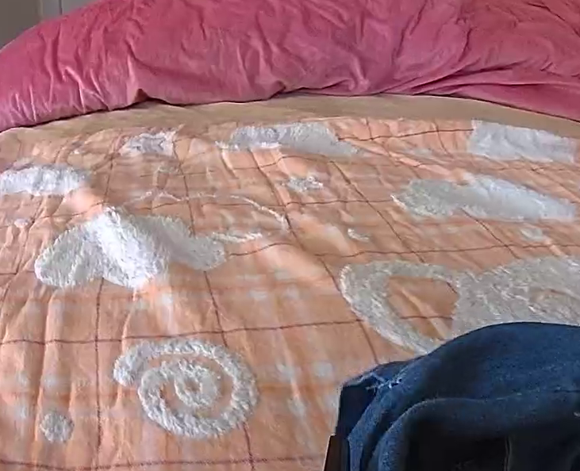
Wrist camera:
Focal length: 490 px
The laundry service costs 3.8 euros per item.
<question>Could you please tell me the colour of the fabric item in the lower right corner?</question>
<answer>The fabric item in the lower right corner is dark blue.</answer>
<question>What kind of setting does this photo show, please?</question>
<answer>A bed with bedding</answer>
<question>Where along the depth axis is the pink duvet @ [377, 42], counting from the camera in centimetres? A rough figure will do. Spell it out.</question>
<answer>seventy-four centimetres</answer>
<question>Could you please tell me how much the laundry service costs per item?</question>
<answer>The laundry service costs 3.8 euros per item.</answer>
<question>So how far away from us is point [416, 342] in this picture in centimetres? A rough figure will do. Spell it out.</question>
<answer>twenty-six centimetres</answer>
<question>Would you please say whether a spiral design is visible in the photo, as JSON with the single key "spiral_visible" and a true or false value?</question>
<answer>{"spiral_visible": true}</answer>
